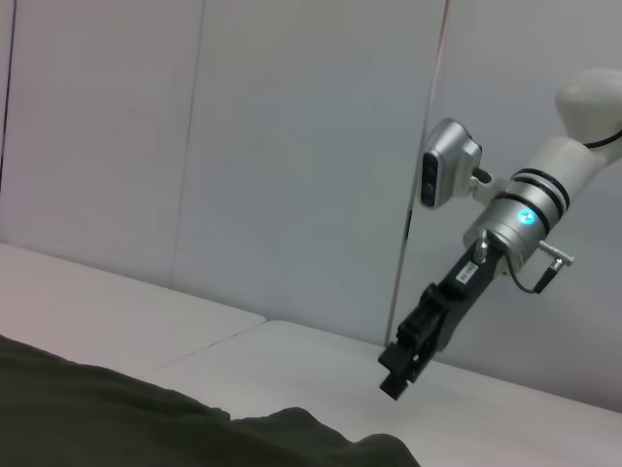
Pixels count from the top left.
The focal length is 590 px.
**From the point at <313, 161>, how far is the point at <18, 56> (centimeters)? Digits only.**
56.3

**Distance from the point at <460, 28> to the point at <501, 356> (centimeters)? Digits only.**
40.1

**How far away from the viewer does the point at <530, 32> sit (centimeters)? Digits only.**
68.7

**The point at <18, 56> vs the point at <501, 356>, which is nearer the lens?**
point at <501, 356>

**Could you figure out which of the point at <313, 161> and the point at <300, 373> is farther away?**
point at <313, 161>

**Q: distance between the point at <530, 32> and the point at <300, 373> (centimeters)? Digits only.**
46.8

